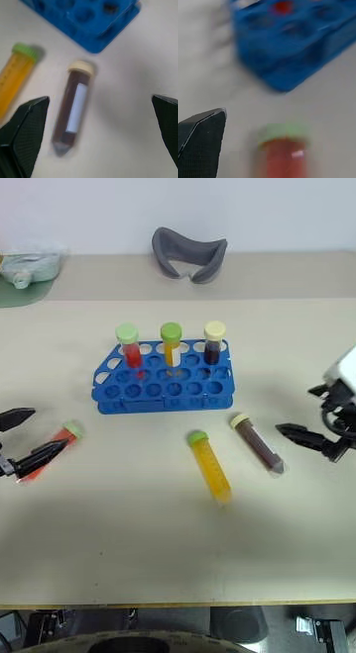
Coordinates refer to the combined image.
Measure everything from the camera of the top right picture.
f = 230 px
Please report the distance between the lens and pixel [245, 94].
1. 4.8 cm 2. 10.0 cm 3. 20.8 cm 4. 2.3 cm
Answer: 3
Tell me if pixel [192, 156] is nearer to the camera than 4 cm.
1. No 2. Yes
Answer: 1
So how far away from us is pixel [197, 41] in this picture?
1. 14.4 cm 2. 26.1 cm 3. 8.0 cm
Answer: 2
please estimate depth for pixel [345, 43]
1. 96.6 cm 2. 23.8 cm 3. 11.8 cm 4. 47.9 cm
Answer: 2
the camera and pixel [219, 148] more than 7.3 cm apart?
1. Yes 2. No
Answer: 1
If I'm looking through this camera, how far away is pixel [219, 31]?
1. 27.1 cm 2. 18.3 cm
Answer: 1
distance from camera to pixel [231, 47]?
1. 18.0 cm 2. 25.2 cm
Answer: 2
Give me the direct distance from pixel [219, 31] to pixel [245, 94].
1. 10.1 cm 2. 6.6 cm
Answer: 1
